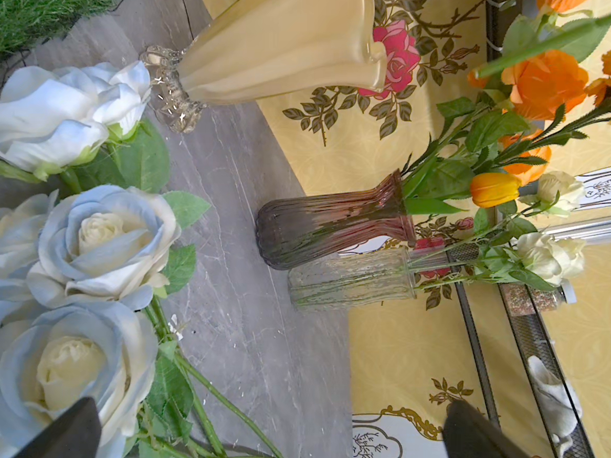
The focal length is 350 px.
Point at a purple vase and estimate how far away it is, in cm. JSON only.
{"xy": [307, 227], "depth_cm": 50.4}
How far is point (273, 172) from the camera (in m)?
0.657
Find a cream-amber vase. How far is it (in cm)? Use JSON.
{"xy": [289, 39], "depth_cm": 30.1}
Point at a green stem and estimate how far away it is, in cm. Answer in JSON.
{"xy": [566, 37], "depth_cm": 33.5}
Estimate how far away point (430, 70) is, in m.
0.612
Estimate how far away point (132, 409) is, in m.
0.171
